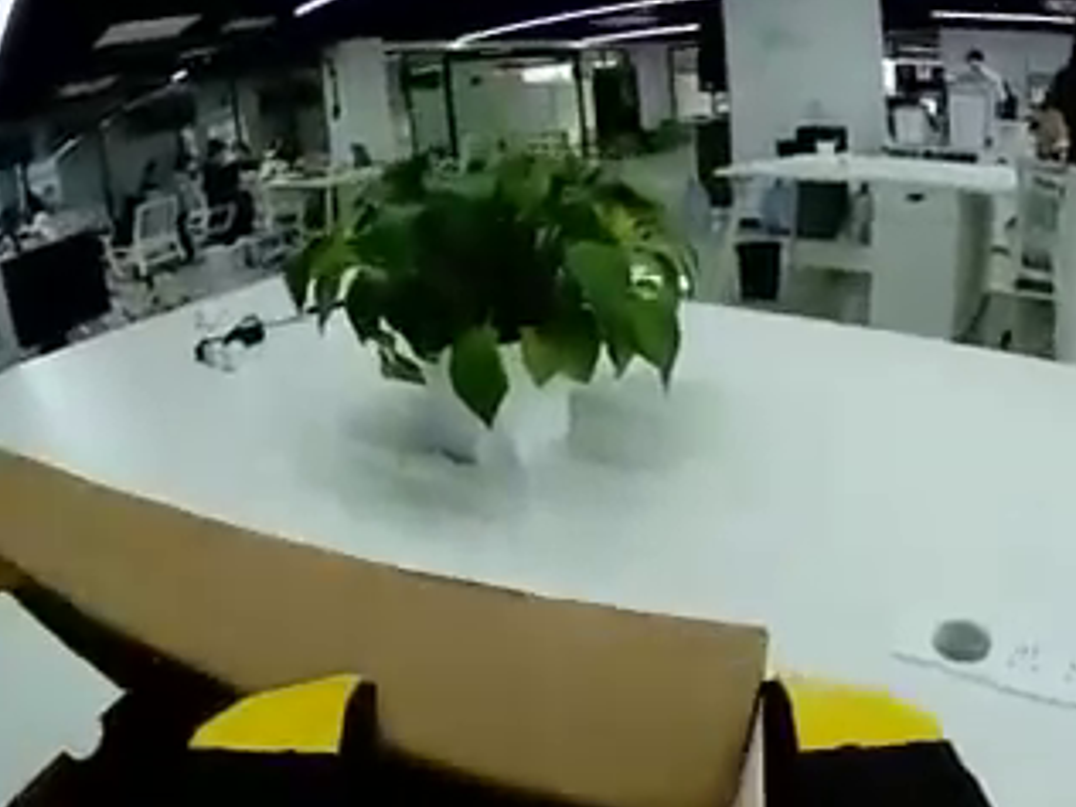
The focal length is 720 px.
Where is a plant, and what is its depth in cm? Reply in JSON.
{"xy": [529, 250], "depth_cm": 58.4}
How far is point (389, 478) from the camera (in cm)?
68.4
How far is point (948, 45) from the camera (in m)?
5.081
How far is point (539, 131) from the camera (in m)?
5.786
